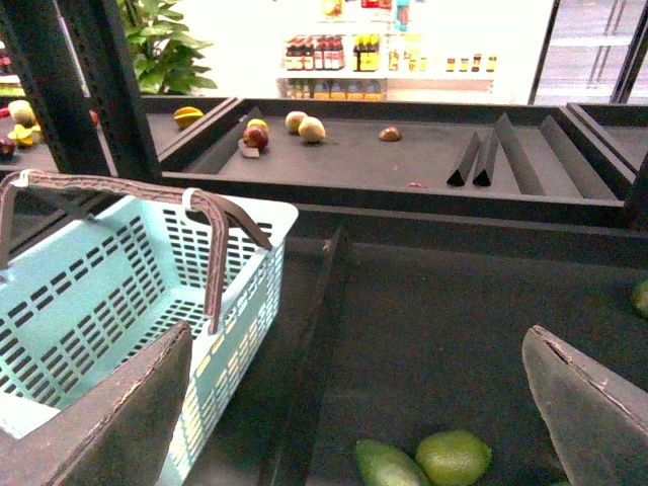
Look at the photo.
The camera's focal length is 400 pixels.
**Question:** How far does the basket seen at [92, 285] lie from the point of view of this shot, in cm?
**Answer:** 55cm.

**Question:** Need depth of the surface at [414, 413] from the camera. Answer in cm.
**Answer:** 52cm.

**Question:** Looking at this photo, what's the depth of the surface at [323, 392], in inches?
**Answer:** 21in.

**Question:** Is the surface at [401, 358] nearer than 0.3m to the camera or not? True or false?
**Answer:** False.

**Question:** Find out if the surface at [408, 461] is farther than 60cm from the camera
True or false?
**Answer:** False.

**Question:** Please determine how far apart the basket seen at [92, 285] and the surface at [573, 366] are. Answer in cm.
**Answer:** 59cm.

